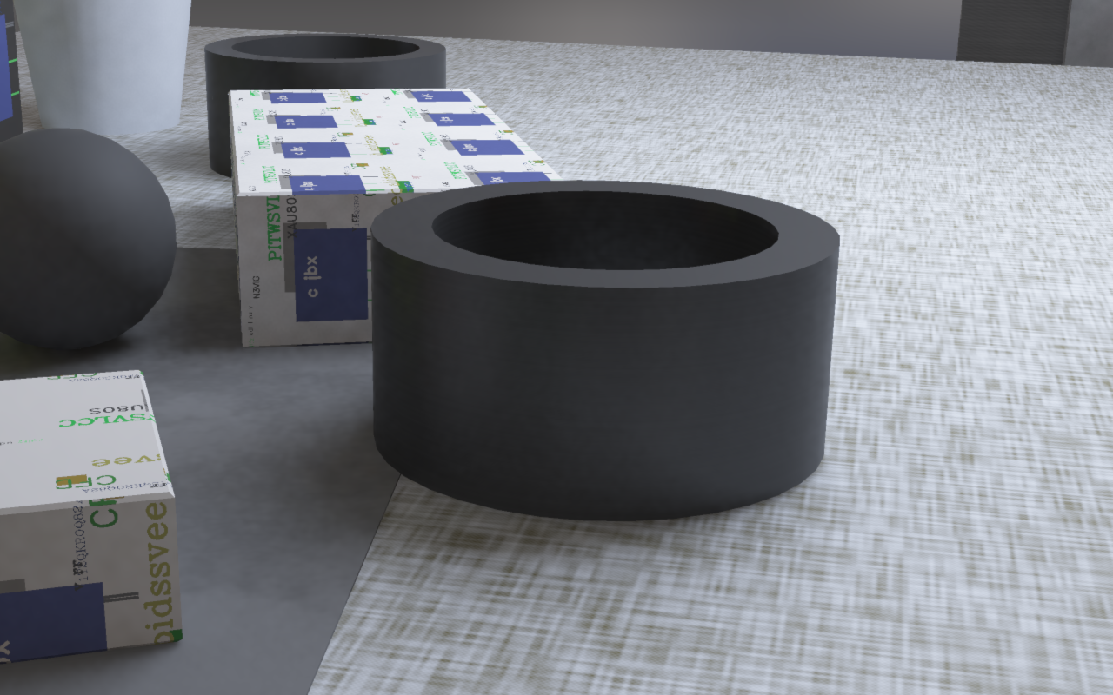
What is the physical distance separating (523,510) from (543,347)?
0.114ft

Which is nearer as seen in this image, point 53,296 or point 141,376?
point 141,376

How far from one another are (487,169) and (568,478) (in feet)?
0.491

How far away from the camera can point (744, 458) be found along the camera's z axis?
0.323 metres

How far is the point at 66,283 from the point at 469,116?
7.00 inches

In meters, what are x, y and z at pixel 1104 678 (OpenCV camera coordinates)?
(0.090, 0.054, 0.263)

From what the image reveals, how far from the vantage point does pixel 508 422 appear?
316 mm

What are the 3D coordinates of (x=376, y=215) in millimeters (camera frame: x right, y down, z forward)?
(-47, -34, 417)

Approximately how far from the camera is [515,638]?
0.272 m

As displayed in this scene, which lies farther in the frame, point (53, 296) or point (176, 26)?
point (176, 26)

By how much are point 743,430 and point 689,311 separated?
2.9 centimetres

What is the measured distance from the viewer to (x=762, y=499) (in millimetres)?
330

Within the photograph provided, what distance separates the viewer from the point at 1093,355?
0.433 m

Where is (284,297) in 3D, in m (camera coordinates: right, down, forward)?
(-0.071, -0.013, 0.419)

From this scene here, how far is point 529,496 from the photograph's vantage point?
319 mm

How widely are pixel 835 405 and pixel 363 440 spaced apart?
4.54 inches

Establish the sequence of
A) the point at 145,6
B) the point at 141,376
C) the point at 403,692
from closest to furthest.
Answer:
1. the point at 403,692
2. the point at 141,376
3. the point at 145,6

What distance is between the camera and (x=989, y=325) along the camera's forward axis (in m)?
0.459

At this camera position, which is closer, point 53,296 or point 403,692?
point 403,692

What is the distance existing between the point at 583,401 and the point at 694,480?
1.13 inches

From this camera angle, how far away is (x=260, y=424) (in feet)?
1.205

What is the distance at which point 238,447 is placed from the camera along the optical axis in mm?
353

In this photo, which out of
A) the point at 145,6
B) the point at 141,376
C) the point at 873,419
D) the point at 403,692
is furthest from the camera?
the point at 145,6
